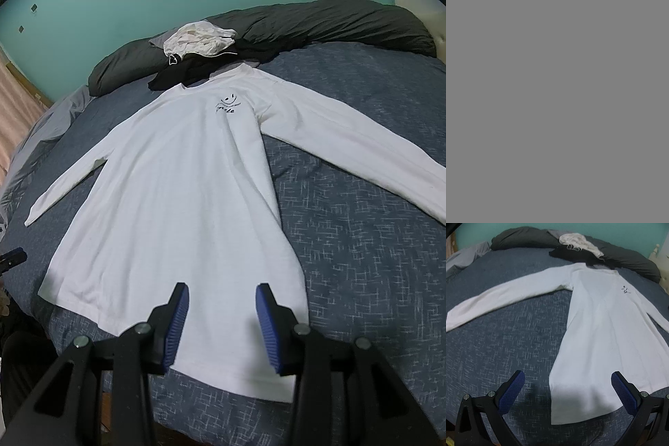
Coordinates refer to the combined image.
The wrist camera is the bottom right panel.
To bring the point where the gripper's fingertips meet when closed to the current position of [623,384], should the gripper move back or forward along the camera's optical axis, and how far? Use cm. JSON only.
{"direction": "back", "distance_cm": 5.3}

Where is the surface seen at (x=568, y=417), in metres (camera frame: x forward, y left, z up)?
(0.132, -0.015, -0.134)

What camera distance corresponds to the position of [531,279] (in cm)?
31.0

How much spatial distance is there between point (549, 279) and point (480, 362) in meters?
0.311

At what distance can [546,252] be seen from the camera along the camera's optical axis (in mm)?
555

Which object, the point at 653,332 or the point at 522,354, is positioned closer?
the point at 522,354

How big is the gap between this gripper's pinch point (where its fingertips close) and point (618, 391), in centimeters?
6.9

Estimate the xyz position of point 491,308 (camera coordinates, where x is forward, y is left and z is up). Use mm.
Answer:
(235, 175, 69)

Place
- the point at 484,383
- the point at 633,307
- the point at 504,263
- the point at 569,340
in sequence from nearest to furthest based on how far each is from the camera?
the point at 484,383
the point at 569,340
the point at 633,307
the point at 504,263

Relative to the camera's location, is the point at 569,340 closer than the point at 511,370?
No

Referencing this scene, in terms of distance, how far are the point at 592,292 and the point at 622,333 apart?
0.172 metres

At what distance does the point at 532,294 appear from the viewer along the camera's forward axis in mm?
276

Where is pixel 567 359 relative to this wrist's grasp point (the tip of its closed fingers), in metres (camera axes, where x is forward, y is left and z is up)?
(0.065, -0.006, -0.005)

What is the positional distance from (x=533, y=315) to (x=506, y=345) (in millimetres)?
98

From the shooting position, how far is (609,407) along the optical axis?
14.2 cm

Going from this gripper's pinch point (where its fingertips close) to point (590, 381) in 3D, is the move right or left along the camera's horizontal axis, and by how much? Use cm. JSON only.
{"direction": "right", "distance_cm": 4.7}

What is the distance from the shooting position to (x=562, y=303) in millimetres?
283

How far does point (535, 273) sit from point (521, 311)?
21.7 cm

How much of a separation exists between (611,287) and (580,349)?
342mm

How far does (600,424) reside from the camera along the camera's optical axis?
125mm

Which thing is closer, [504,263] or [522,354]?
[522,354]

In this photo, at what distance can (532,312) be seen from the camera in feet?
0.834

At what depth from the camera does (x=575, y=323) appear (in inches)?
9.49

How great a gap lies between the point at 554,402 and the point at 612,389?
0.113 m

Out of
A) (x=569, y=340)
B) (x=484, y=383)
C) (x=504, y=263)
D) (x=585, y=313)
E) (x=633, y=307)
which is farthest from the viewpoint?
(x=504, y=263)

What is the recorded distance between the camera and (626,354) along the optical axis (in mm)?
214

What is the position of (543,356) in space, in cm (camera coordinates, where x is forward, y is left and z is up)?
(19.5, 2.7, -4.1)
